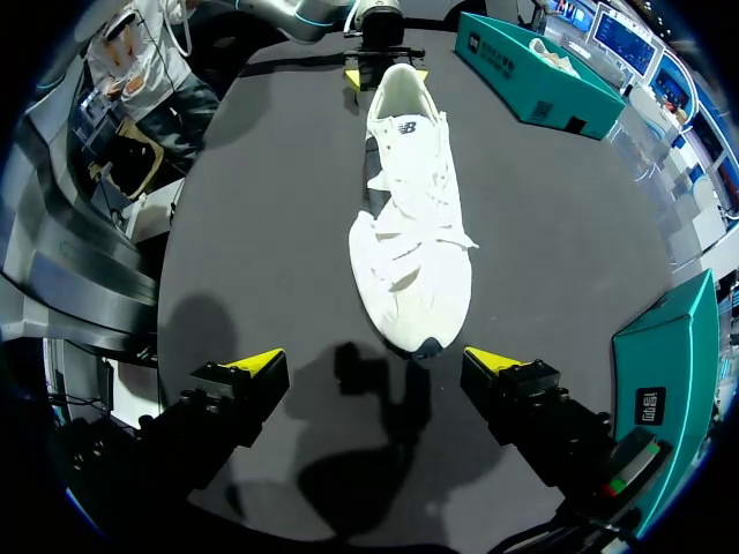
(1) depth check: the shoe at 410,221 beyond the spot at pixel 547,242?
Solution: Nope.
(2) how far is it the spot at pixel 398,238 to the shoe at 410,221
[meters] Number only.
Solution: 0.016
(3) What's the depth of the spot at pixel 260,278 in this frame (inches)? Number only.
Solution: 9.8
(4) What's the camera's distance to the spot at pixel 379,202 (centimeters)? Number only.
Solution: 20.1
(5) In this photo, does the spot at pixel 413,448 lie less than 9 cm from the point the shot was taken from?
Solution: Nope.
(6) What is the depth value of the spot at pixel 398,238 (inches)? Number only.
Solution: 7.1
